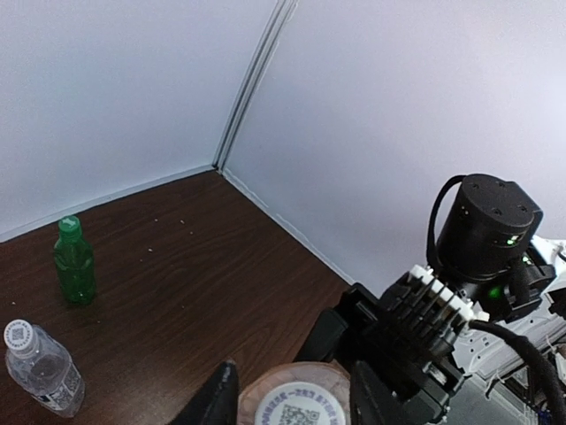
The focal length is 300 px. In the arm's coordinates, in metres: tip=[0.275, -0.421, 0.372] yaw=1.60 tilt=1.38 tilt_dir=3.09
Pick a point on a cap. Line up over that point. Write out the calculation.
Cap: at (69, 225)
Where the gripper would land: (282, 386)
Offset right in the picture: about -0.225 m
Offset up in the picture: about 0.197 m
Picture right, in the arm's axes = (cos(yaw), sin(yaw)) = (cos(1.60), sin(1.60)) = (-0.029, 1.000)
Picture up, in the arm's axes = (-sin(yaw), cos(yaw)) = (-1.000, -0.029)
Move = offset right * picture right + offset up * picture up = -0.225 * (-0.029, 1.000) + 0.197 * (-1.000, -0.029) = (-0.190, -0.231) m
Target = tip + move = (0.275, -0.421) + (-0.190, -0.231) = (0.085, -0.652) m
Length of the move = sqrt((-0.190)^2 + (-0.231)^2) = 0.299 m
Lined up to begin with (within 0.02 m)? 0.299 >= 0.02, so no
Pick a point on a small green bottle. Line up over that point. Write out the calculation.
Small green bottle: at (73, 254)
Where the gripper would land: (282, 386)
Offset right in the picture: about -0.218 m
Offset up in the picture: about 0.188 m
Picture right, in the arm's axes = (cos(yaw), sin(yaw)) = (cos(1.60), sin(1.60)) = (-0.029, 1.000)
Picture up, in the arm's axes = (-sin(yaw), cos(yaw)) = (-1.000, -0.029)
Move = offset right * picture right + offset up * picture up = -0.218 * (-0.029, 1.000) + 0.188 * (-1.000, -0.029) = (-0.182, -0.223) m
Target = tip + move = (0.275, -0.421) + (-0.182, -0.223) = (0.093, -0.644) m
Length of the move = sqrt((-0.182)^2 + (-0.223)^2) = 0.288 m
Lined up to begin with (within 0.02 m)? 0.288 >= 0.02, so no
